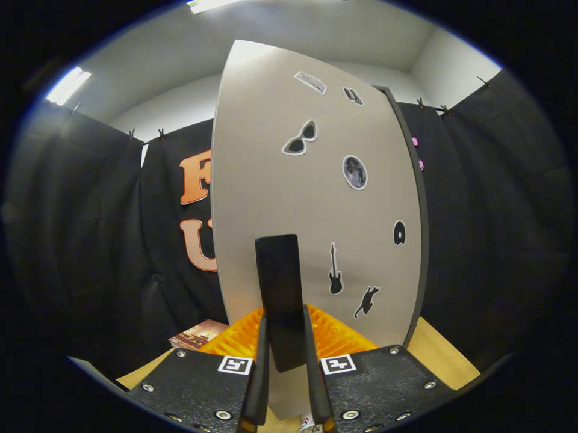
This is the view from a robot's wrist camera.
What's the camera's distance to the spot at 132,258 in centimetres? Return JSON.

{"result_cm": 76}

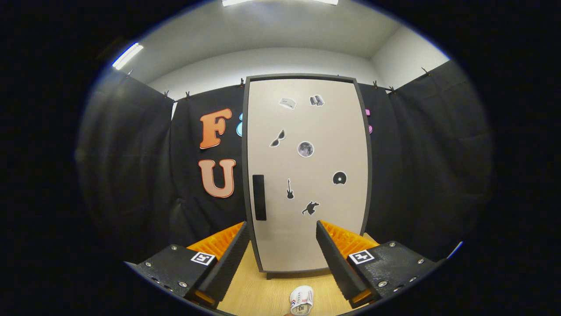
What's the camera's distance to the dark vertical handle near 259,197 in centimetres? Return JSON.

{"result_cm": 36}

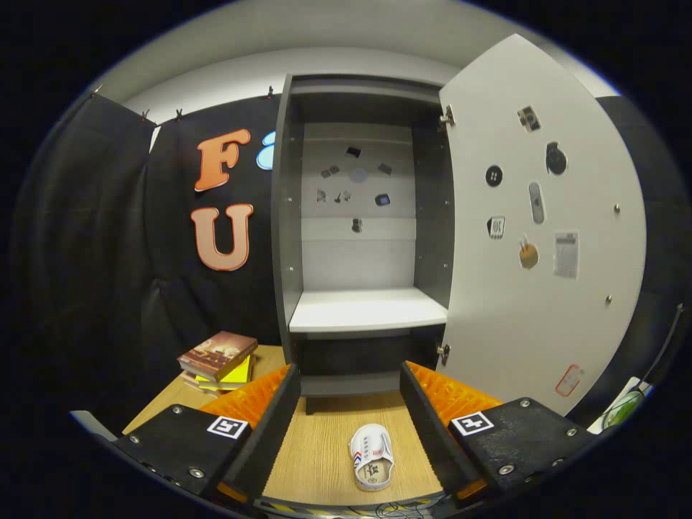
What's the camera's distance to the spot at 262,163 in centimetres? Return JSON.

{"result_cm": 83}

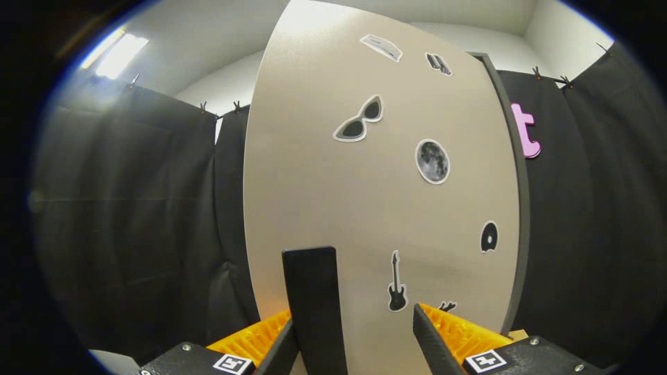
What's the camera's distance to the spot at 225,264 in centimetres? Return JSON.

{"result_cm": 98}

